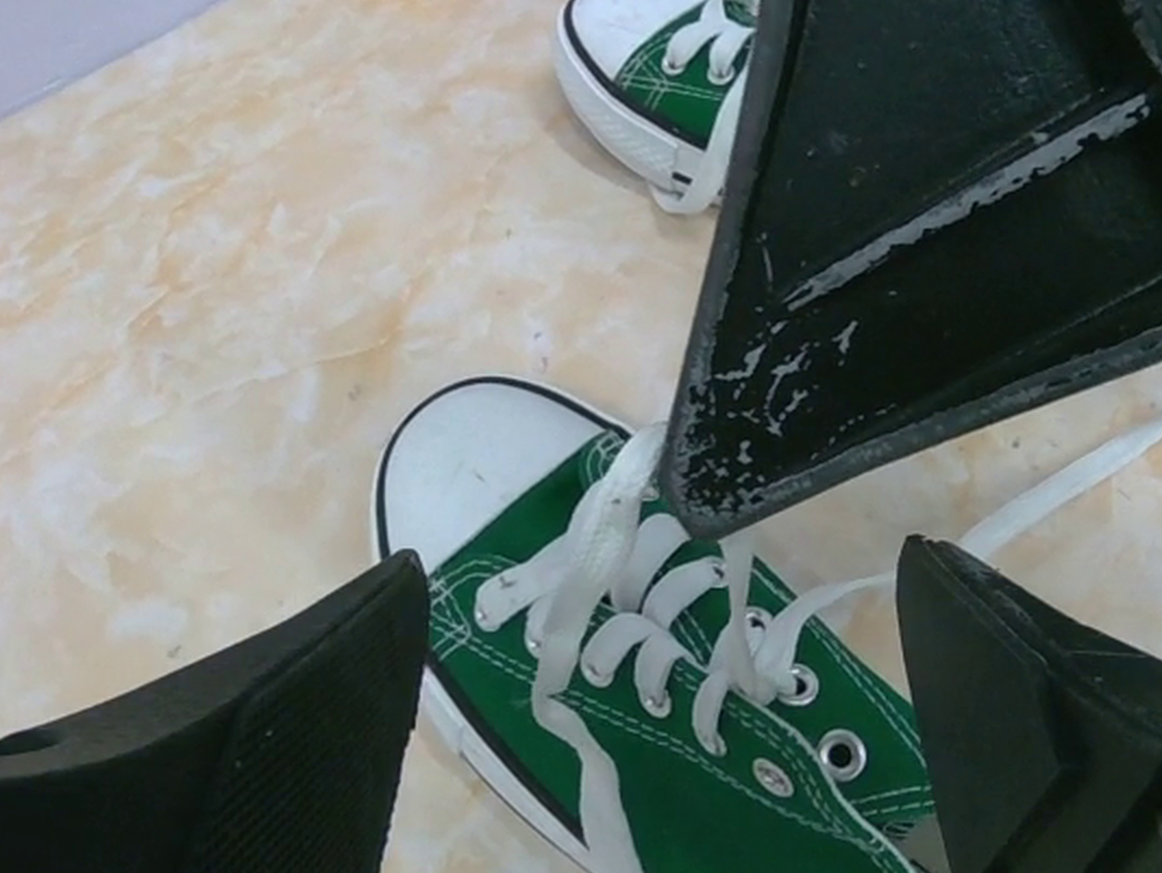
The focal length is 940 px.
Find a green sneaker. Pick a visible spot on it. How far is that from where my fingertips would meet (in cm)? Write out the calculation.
Where the fingertips would meet: pixel (674, 567), depth ~ 14.9 cm
Green sneaker: pixel (695, 743), depth ~ 20.1 cm
Ahead = object depth - fingertip depth = 20.1 - 14.9 = 5.2 cm
Right of the fingertips ~ 0.4 cm
Down from the fingertips ~ 4.5 cm
Straight-line distance = sqrt(ahead**2 + right**2 + down**2) = sqrt(5.2**2 + 0.4**2 + 4.5**2) = 6.9 cm
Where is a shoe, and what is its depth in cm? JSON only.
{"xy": [656, 31], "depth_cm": 35.7}
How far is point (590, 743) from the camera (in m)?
0.213
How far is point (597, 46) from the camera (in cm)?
36.2
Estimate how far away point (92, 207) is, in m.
0.395
